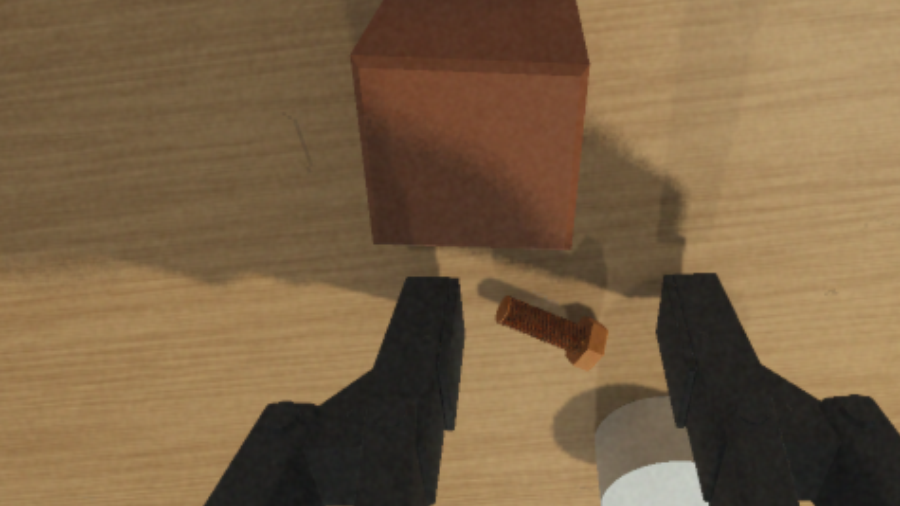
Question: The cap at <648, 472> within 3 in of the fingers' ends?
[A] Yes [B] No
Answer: [A]

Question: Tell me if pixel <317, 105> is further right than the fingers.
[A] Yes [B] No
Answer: [B]

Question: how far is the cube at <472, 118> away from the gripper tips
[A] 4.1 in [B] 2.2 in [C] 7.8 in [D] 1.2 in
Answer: [B]

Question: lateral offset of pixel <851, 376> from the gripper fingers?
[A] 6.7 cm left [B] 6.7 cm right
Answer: [B]

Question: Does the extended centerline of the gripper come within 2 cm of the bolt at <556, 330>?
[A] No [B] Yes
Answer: [B]

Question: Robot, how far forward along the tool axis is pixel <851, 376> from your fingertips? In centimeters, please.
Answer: 0.7 cm

